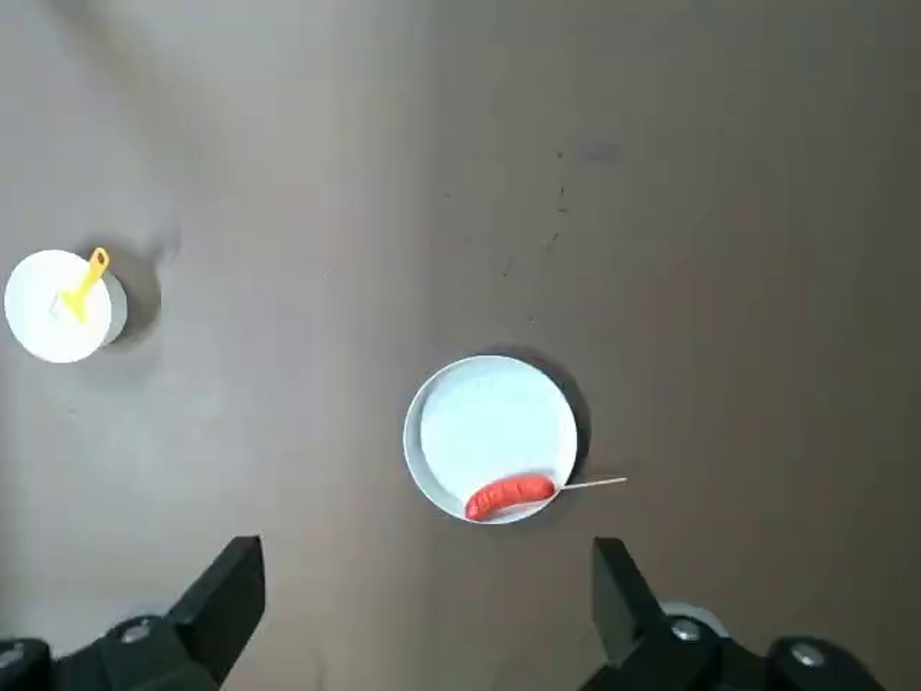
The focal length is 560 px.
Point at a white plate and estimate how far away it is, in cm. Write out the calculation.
Pixel: (491, 418)
Opposite edges: (405, 459), (567, 404)
Apparent size = sqrt((567 - 405)^2 + (459 - 404)^2) = 171 px
Real size ≈ 18.4 cm
Depth = focal length * real size / apparent size = 560 * 18.4 / 171 = 60.3 cm
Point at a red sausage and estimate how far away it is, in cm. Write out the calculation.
Pixel: (507, 493)
Opposite edges: (466, 508), (550, 480)
Apparent size = sqrt((550 - 466)^2 + (508 - 480)^2) = 89 px
Real size ≈ 9.3 cm
Depth = focal length * real size / apparent size = 560 * 9.3 / 89 = 58.5 cm
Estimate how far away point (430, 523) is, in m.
0.626
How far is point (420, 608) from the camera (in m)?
0.638
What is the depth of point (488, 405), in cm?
60.2
